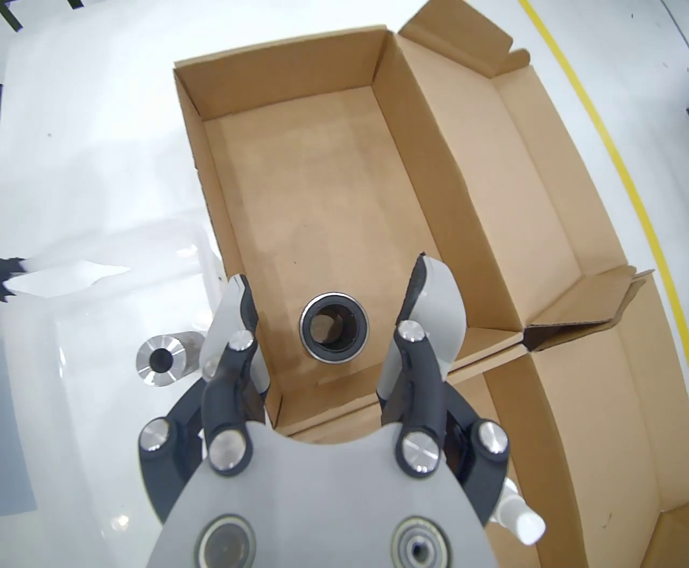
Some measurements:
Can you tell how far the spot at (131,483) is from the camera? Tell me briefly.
Estimated at 21.4 centimetres.

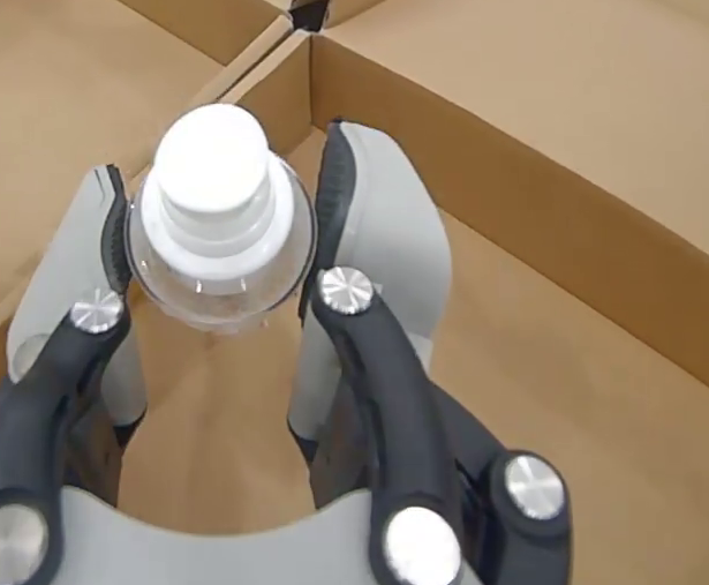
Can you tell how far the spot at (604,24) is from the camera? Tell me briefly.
Estimated at 30.1 centimetres.

